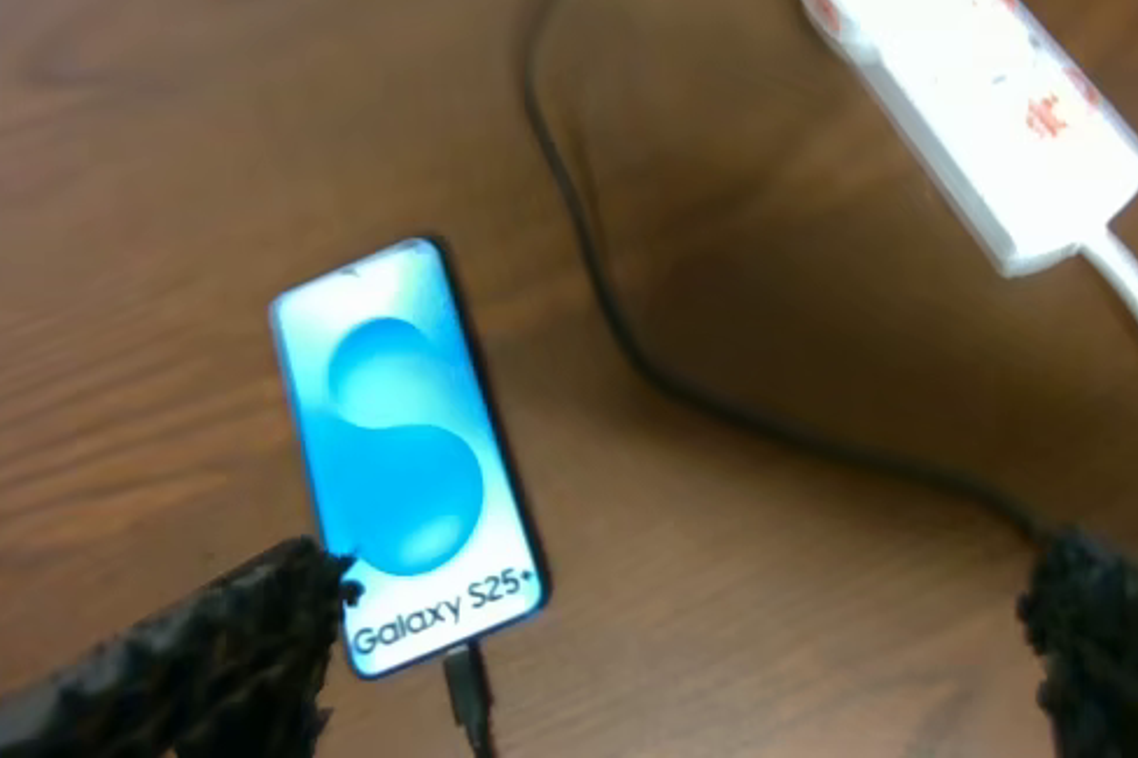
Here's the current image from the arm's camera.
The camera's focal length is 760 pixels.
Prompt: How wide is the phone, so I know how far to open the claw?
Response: Roughly 76 millimeters.

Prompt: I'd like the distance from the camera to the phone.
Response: Roughly 278 millimeters.

